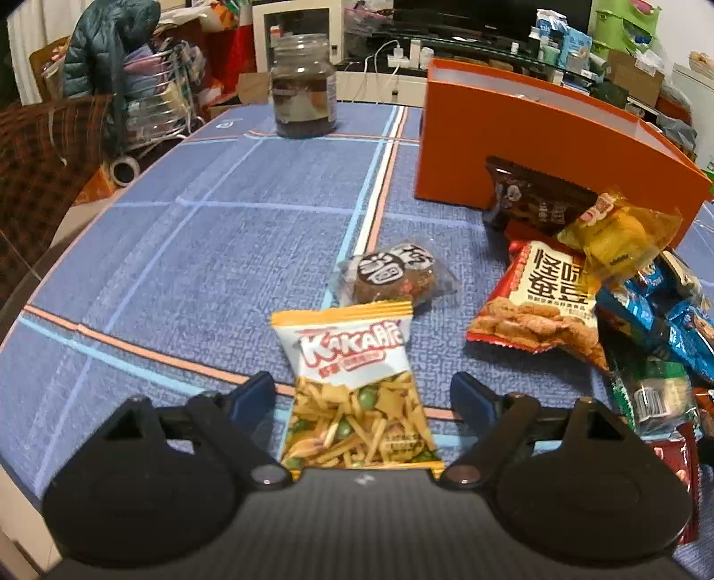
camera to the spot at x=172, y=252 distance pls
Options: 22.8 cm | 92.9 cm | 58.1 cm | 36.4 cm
22.8 cm
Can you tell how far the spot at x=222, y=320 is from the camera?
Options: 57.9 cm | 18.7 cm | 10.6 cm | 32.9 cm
18.7 cm
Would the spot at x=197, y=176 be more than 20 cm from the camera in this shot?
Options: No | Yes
Yes
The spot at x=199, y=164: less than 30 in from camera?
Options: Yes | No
Yes
